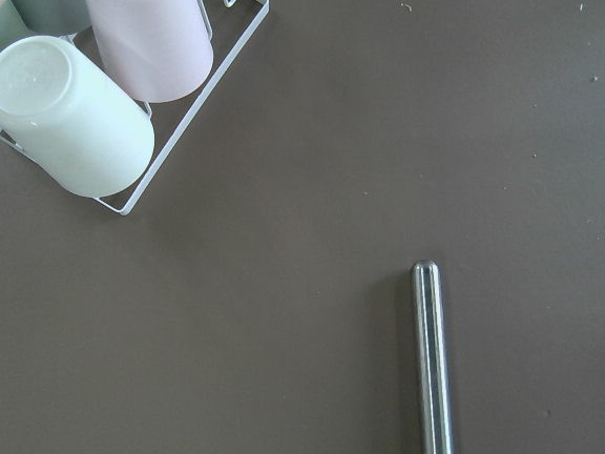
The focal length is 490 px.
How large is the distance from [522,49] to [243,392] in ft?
1.292

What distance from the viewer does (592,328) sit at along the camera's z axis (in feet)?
1.375

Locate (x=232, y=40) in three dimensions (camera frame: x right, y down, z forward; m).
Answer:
(-0.062, -0.166, 0.438)

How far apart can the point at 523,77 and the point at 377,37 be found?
0.138 meters

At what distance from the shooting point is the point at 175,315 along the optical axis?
1.307 ft

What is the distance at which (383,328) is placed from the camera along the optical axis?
40.8 cm

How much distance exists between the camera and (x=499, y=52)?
1.489ft

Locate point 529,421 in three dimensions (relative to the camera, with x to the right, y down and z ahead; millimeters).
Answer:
(188, 161, 404)

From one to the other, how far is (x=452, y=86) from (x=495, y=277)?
175 mm

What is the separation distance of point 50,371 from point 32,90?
9.30 inches

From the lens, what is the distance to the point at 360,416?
0.395m

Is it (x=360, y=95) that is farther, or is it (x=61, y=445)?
(x=360, y=95)

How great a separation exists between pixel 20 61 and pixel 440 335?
34.0 centimetres

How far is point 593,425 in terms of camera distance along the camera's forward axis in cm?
40.6

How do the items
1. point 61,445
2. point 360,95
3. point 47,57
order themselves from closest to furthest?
1. point 47,57
2. point 61,445
3. point 360,95

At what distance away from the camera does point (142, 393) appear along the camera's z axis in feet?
1.269

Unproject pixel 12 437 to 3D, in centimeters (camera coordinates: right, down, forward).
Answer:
(-22.8, 16.5, 37.5)

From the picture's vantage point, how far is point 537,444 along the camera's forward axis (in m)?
0.401

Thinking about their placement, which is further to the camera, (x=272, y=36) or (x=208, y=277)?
(x=272, y=36)

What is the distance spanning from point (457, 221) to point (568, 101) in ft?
0.512

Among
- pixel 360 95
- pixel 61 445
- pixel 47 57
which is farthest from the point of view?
pixel 360 95

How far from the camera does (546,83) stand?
0.452 metres
